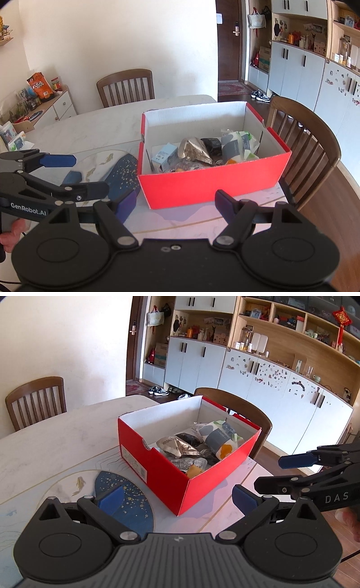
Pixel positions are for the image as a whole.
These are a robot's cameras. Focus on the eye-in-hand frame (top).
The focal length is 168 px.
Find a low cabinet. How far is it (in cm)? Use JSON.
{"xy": [45, 105], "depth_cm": 90.1}
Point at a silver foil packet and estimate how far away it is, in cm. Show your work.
Position in the image: (193, 150)
Edges: (178, 146), (207, 151)
Span in pixels = √((207 - 178)² + (151 - 146)²) = 29 px
Actual span ≈ 6.7 cm
Depth = focal length × actual span / span in pixels = 168 × 6.7 / 29 = 38.8 cm
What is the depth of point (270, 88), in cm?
218.3
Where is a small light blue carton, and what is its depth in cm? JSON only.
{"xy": [164, 157], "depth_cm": 38.6}
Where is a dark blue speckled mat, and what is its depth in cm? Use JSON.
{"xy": [121, 173], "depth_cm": 40.7}
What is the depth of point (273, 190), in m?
0.326
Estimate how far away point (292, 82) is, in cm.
164.2
